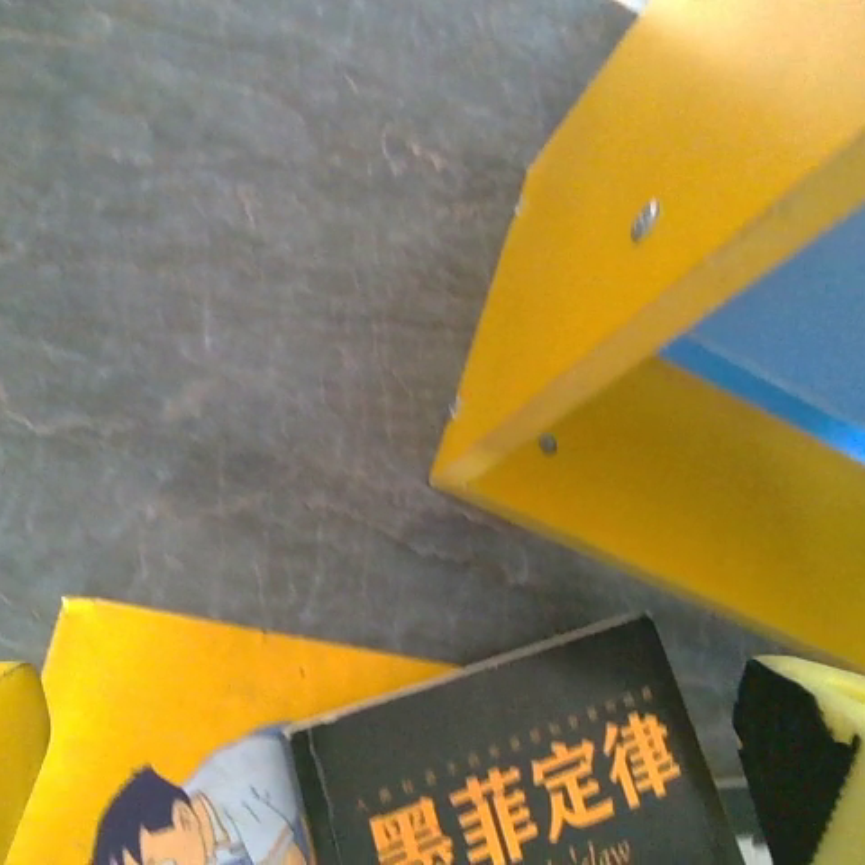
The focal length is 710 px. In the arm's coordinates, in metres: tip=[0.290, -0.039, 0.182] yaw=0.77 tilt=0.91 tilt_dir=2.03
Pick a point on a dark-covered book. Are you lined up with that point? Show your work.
Dark-covered book: pixel (548, 755)
Going straight down, the gripper lands at: (217, 720)
Gap right in the picture: about 0.110 m
Gap up in the picture: about -0.012 m
Picture right, in the arm's axes = (cos(yaw), sin(yaw)) = (cos(0.77), sin(0.77)) = (0.718, 0.696)
Picture up, in the arm's axes = (-sin(yaw), cos(yaw)) = (-0.696, 0.718)
Move = gap right * picture right + gap up * picture up = 0.110 * (0.718, 0.696) + (-0.012) * (-0.696, 0.718) = (0.087, 0.068) m
Target = tip + move = (0.290, -0.039) + (0.087, 0.068) = (0.377, 0.029) m
Length of the move = sqrt(0.087^2 + 0.068^2) = 0.110 m
Lined up (within 0.02 m)? 0.110 >= 0.02, so no
